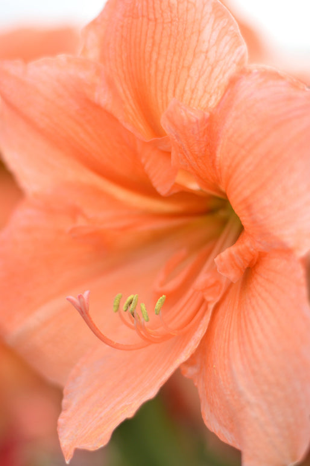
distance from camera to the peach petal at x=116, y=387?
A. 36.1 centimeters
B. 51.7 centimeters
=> A. 36.1 centimeters
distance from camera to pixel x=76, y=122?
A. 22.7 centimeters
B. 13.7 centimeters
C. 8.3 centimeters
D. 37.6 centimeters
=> D. 37.6 centimeters
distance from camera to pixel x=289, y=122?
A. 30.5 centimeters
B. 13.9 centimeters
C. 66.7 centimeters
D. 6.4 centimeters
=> A. 30.5 centimeters
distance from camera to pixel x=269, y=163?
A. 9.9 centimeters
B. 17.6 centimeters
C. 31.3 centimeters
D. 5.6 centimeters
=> C. 31.3 centimeters
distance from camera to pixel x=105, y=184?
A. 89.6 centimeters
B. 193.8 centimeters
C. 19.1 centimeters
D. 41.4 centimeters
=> D. 41.4 centimeters
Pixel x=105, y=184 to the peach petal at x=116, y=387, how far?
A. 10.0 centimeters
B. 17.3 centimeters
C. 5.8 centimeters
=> A. 10.0 centimeters
